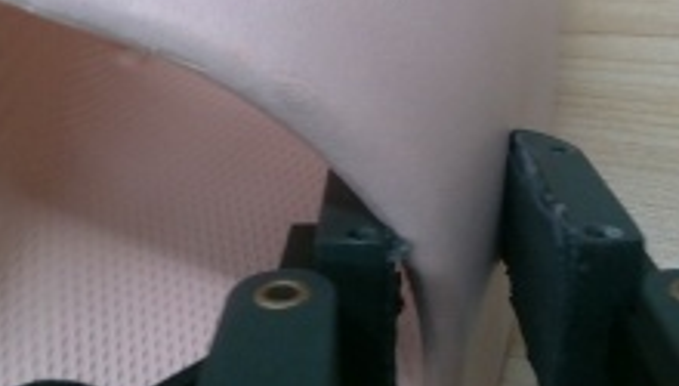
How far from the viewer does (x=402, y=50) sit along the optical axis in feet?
0.29

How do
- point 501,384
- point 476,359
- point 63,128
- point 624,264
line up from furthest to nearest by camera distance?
point 63,128, point 501,384, point 476,359, point 624,264

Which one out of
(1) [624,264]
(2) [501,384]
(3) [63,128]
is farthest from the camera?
(3) [63,128]

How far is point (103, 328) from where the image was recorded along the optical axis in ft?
0.46

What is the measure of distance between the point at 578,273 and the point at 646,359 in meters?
0.01

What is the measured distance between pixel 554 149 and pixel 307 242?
3.6cm

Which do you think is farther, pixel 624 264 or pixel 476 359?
pixel 476 359

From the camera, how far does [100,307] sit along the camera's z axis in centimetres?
14.1

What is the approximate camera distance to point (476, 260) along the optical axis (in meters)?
0.09

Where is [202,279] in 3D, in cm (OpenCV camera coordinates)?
(-2.9, 1.9, 15.0)

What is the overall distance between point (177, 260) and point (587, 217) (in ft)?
0.33

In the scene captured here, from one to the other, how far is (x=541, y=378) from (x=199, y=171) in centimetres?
10.4

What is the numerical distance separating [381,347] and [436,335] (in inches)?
0.43

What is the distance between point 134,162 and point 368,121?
3.71 inches

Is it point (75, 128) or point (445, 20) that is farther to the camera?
point (75, 128)

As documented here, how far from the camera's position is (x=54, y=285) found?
0.14 meters

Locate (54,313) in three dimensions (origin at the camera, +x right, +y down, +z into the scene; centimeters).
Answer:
(-5.6, 2.3, 13.8)

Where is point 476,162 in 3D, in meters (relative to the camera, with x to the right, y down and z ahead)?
(0.019, -0.004, 0.091)

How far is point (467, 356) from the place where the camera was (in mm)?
89

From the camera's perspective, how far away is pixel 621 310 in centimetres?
7.2

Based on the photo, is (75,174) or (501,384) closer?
(501,384)

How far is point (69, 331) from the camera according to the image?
137 millimetres

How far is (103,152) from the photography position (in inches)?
6.15
